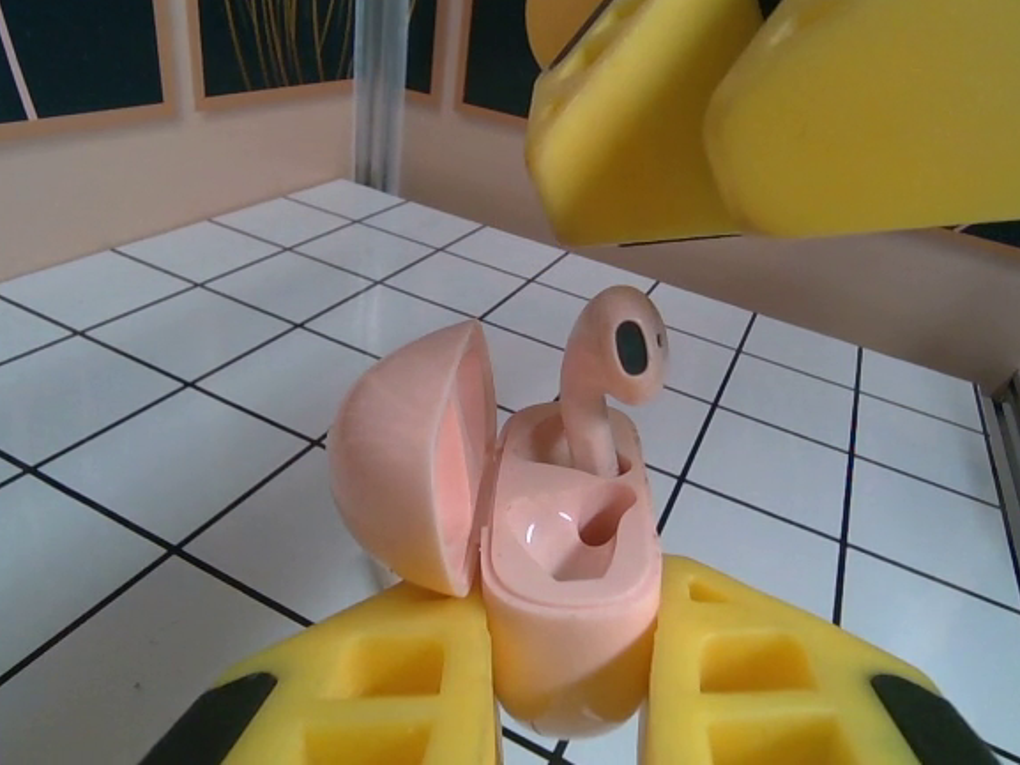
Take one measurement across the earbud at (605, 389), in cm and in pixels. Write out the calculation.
Physical size: about 2.5 cm
Edges: (579, 469), (639, 289)
Apparent size = sqrt((639 - 579)^2 + (469 - 289)^2) = 190 px
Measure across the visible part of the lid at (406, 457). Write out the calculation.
Physical size: about 2.0 cm
Edges: (331, 457), (492, 457)
Apparent size = 492 - 331 = 161 px
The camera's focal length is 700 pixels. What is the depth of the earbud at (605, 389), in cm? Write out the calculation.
Depth = focal length * physical size / apparent size = 700 * 2.5 / 190 = 9.2 cm
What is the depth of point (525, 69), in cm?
74.8
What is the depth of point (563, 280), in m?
0.672
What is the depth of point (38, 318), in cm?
47.4
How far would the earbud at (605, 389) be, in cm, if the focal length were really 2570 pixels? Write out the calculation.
Depth = focal length * physical size / apparent size = 2570 * 2.5 / 190 = 33.8 cm
